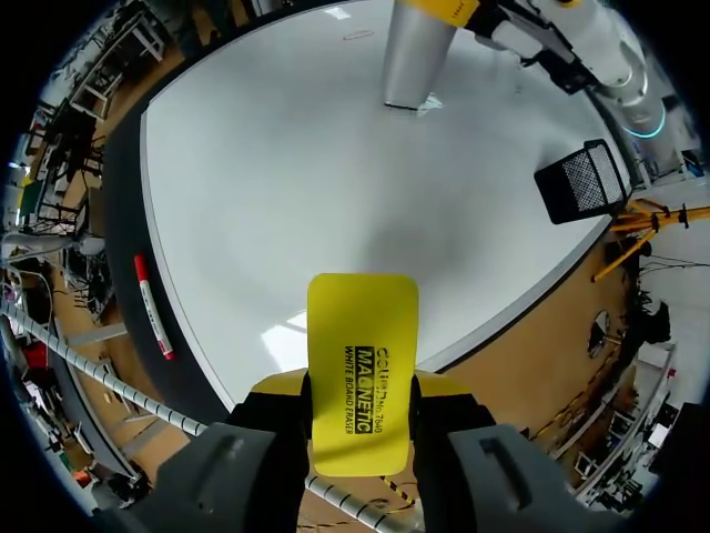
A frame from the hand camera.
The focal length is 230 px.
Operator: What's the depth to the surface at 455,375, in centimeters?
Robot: 22.4 cm.
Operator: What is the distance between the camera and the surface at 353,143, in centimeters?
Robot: 21.3 cm.
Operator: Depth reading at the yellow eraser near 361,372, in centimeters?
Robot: 9.0 cm.
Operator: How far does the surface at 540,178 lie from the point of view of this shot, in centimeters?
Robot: 20.7 cm.
